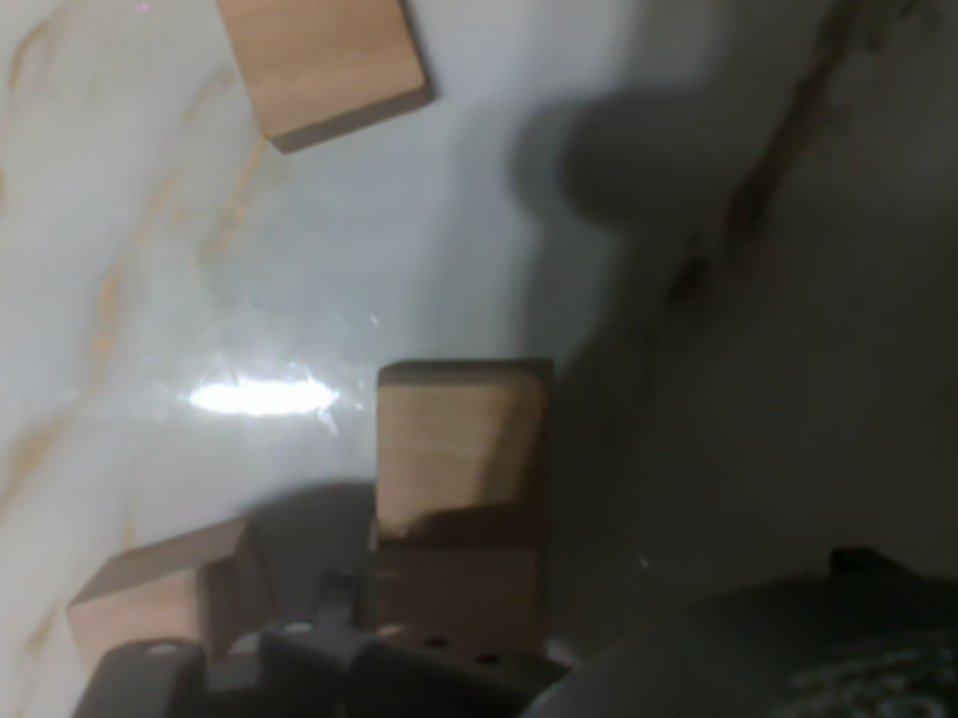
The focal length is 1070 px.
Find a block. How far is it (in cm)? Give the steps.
Pixel: (319, 32)
Edge pixels: (241, 67), (403, 12)
Apparent span = √((403 - 241)² + (67 - 12)²) = 171 px
True span ≈ 2.9 cm
Distance = focal length · true span / apparent span = 1070 · 2.9 / 171 = 18.1 cm
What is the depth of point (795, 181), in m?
0.216
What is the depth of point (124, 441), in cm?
21.7
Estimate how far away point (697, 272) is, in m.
0.217
